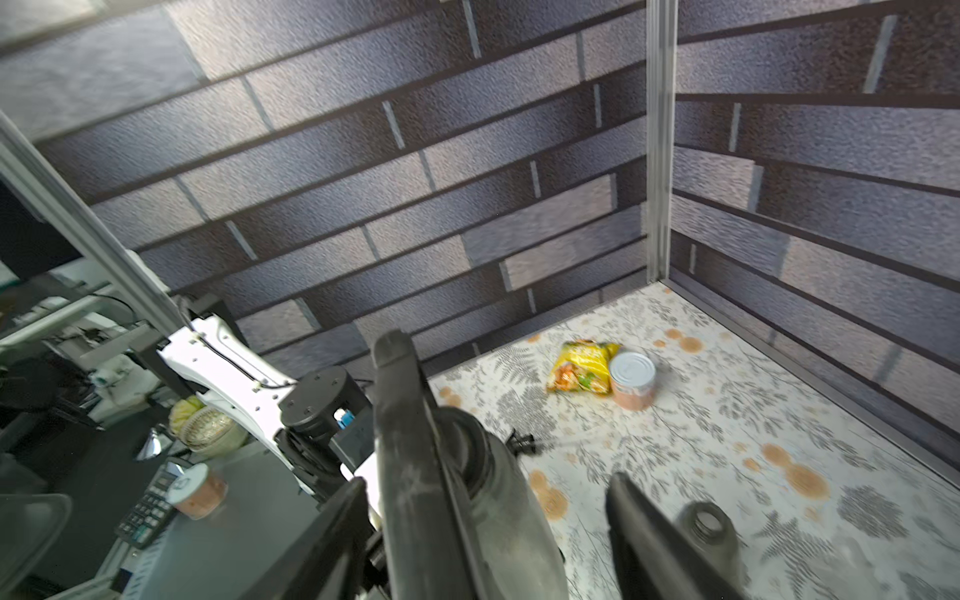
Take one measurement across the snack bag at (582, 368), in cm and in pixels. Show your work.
Actual size ≈ 9.5 cm
Endpoints: (579, 390), (586, 340)
Apparent size = sqrt((586 - 579)^2 + (390 - 340)^2) = 50 px
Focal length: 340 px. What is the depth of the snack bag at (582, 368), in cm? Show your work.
Distance = focal length * actual size / apparent size = 340 * 9.5 / 50 = 64.6 cm
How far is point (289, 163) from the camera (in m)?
0.564
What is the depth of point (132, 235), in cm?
55.4
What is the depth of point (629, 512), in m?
0.077
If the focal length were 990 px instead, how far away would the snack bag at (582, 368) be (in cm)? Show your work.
Distance = focal length * actual size / apparent size = 990 * 9.5 / 50 = 188.1 cm
